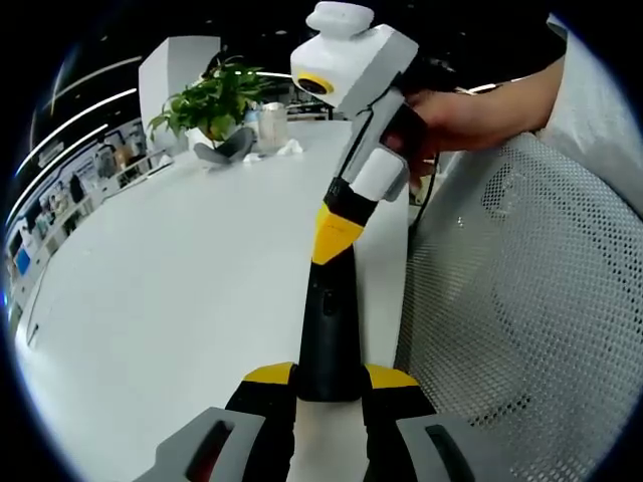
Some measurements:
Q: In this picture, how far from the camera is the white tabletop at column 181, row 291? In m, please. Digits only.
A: 0.169
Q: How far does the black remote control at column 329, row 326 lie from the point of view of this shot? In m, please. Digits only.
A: 0.131
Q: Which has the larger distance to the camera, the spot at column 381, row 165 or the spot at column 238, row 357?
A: spot at column 238, row 357
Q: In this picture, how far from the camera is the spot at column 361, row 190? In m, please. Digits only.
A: 0.116
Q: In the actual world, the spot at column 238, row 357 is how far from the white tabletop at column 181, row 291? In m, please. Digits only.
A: 0.100
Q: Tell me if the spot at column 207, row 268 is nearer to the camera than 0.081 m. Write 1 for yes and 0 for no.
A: 0
